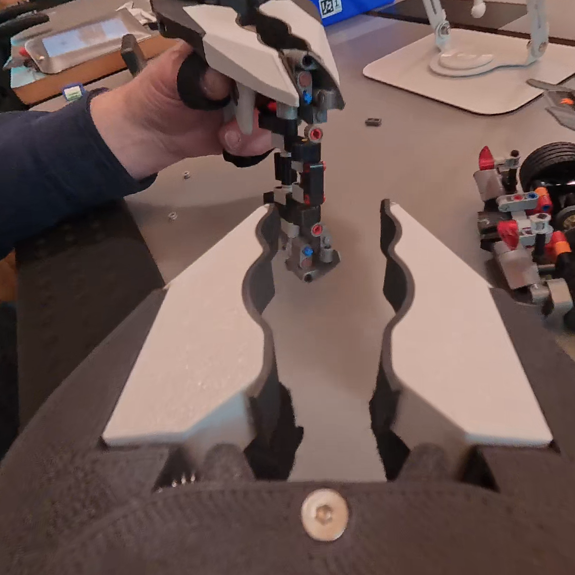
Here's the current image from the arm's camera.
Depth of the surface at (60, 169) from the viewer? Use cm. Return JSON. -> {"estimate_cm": 35}
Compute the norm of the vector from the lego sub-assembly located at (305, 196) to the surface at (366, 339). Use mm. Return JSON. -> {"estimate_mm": 94}
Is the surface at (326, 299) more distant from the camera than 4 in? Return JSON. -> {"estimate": true}
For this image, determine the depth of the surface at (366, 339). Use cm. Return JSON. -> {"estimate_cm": 23}
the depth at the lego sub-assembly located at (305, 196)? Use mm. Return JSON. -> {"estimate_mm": 193}
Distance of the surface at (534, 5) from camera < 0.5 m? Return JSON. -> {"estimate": true}
